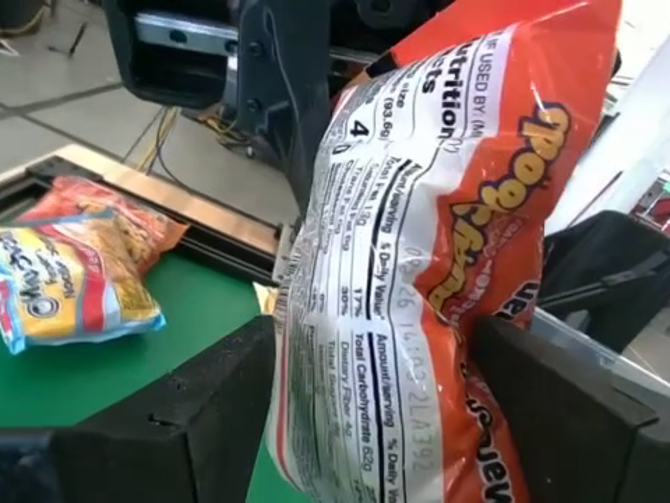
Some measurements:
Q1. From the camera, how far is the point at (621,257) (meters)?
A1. Roughly 1.346 m from the viewpoint.

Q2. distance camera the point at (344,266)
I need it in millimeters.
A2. Estimated at 95 mm.

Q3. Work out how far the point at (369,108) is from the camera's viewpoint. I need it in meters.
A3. Maybe 0.107 m.

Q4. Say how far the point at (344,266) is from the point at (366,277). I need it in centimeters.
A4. Approximately 0.6 cm.

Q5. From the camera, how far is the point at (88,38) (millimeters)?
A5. The depth is 4222 mm.

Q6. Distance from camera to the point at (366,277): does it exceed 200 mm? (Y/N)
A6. N.

